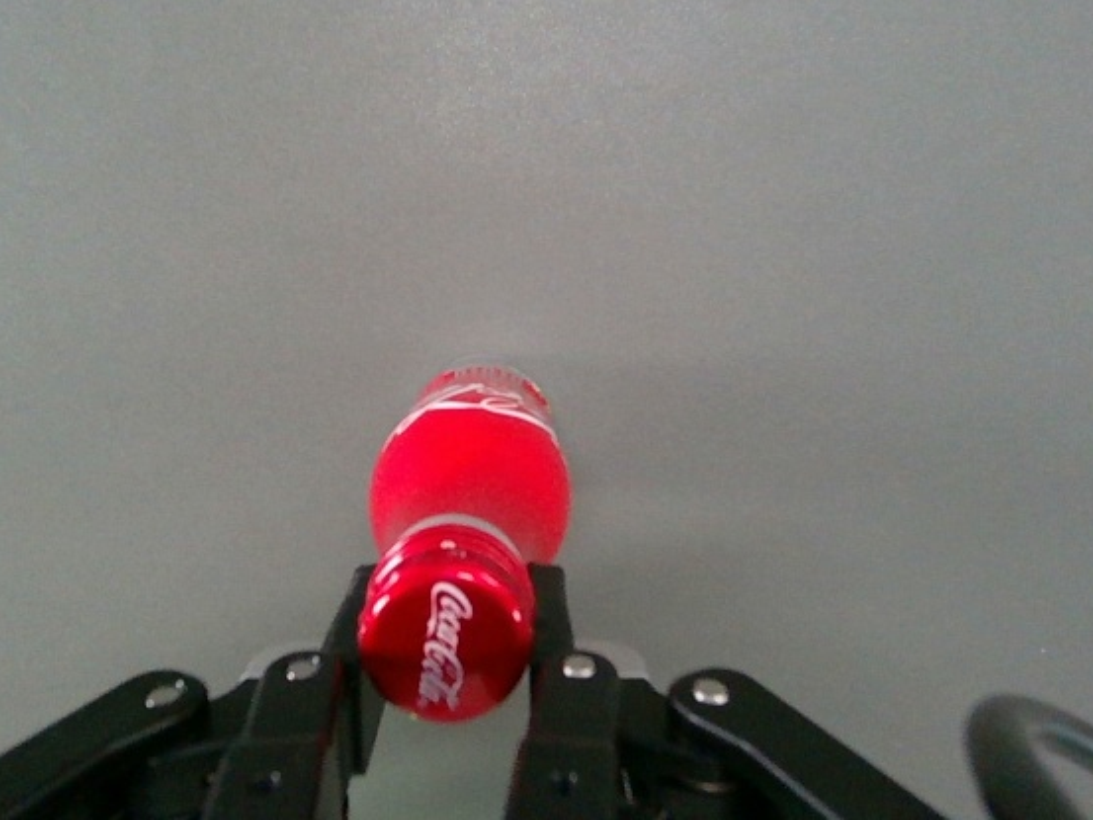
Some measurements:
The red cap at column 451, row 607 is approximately three centimetres in width.
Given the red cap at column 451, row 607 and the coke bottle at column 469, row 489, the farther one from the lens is the coke bottle.
